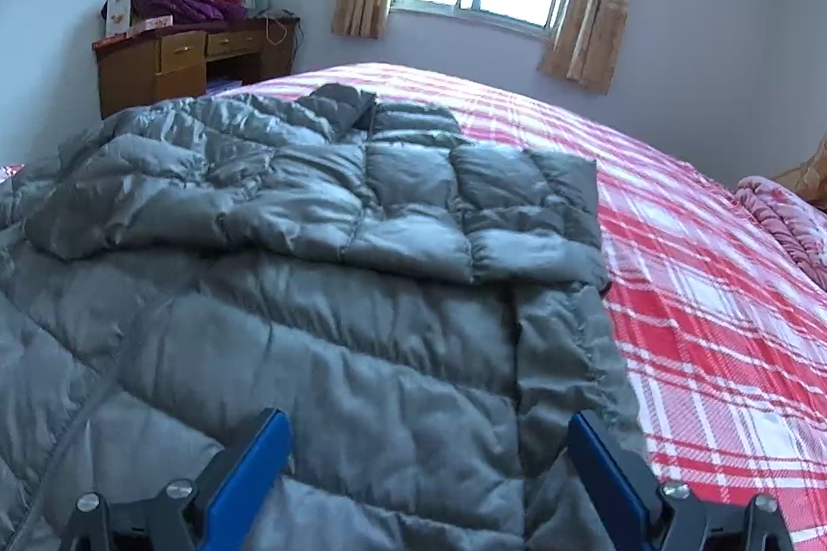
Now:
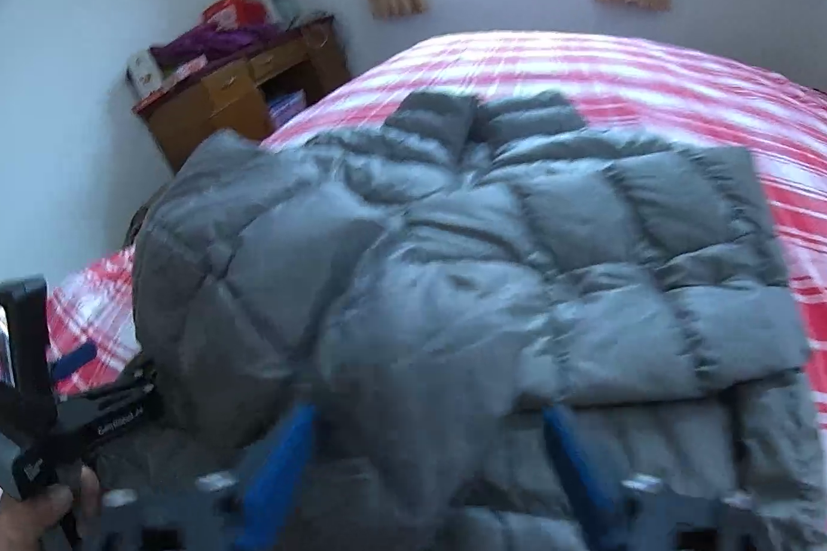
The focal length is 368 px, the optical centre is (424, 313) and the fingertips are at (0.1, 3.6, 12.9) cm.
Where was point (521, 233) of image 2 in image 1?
[357, 174]
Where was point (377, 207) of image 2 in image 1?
[260, 145]
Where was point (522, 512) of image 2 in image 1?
[292, 326]
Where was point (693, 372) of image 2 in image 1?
[470, 262]
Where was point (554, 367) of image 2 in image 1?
[344, 236]
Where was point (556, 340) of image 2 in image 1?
[354, 228]
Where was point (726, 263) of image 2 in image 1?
[532, 219]
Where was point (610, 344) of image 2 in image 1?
[396, 232]
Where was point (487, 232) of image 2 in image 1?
[331, 168]
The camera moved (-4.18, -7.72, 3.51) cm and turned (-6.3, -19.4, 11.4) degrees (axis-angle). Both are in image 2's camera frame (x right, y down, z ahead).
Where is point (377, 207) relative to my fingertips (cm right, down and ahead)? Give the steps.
Same point in image 1: (260, 145)
Lens distortion: too large to triangulate
Depth by eye ≈ 26.0 cm
Right of the camera ≈ -3.5 cm
Down from the camera ≈ -7.8 cm
From the fingertips = (right, down, depth) - fingertips = (-3.5, -7.8, 26.0) - (0.1, 3.6, 12.9) = (-3.6, -11.4, 13.1) cm
Would the fingertips close on that exact spot? no
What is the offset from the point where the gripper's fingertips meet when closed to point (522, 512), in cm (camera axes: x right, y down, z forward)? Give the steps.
Same point in image 1: (292, 326)
Lens distortion: too large to triangulate
Depth by eye ≈ 11.7 cm
Right of the camera ≈ 3.6 cm
Down from the camera ≈ 7.3 cm
From the fingertips = (right, down, depth) - fingertips = (3.6, 7.3, 11.7) - (0.1, 3.6, 12.9) = (3.5, 3.7, -1.2) cm
Would the fingertips close on that exact spot? no
